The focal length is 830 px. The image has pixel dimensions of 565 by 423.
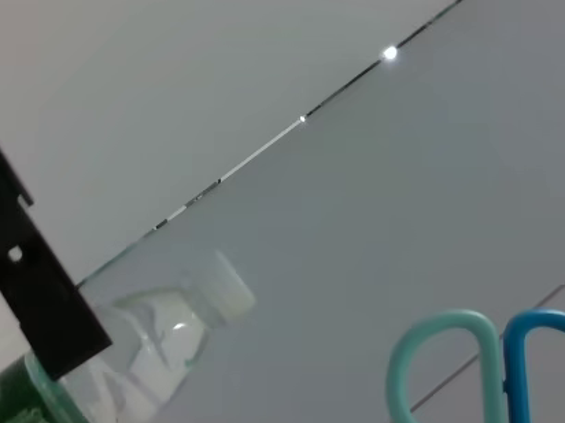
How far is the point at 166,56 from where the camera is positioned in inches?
32.69

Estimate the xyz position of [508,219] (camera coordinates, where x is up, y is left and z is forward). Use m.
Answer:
(-0.007, -0.186, 0.682)

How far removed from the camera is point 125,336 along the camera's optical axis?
14.57 inches

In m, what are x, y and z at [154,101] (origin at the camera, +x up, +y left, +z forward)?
(0.112, 0.130, 0.846)

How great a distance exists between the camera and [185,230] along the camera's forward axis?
34.70 inches

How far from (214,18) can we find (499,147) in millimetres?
311

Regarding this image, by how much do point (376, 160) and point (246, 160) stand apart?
6.59 inches

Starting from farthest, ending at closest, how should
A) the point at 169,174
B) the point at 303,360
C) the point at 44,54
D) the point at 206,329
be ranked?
the point at 169,174
the point at 44,54
the point at 303,360
the point at 206,329

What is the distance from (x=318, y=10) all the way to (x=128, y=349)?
585 millimetres

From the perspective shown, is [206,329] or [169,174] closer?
[206,329]

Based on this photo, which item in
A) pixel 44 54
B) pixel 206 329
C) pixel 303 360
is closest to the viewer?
pixel 206 329

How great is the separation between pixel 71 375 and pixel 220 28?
54.1cm

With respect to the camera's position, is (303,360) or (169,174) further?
(169,174)

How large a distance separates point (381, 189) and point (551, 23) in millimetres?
255

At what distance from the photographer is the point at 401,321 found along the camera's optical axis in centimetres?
65.8

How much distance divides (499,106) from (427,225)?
15.4 centimetres

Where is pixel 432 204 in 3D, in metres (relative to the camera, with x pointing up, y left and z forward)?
(0.006, -0.133, 0.733)

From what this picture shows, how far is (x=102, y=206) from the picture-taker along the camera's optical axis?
872 mm

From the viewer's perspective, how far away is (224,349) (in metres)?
0.73

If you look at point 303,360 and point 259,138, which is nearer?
point 303,360

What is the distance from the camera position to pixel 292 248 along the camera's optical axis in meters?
0.78

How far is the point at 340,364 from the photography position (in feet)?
2.16

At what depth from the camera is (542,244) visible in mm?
648
